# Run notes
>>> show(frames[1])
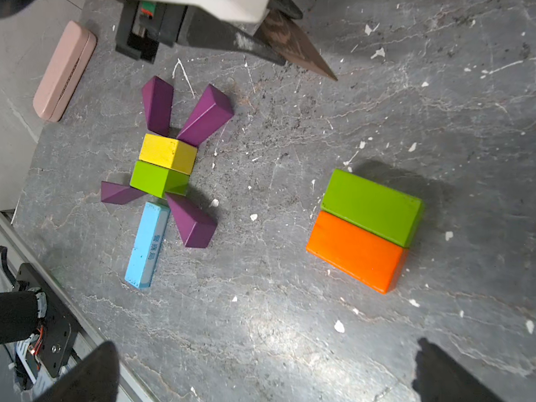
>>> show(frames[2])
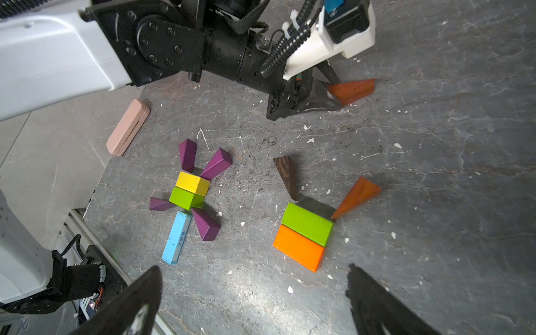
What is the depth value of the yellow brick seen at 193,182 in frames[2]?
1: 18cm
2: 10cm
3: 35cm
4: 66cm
3
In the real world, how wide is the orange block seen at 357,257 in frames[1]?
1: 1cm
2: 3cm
2
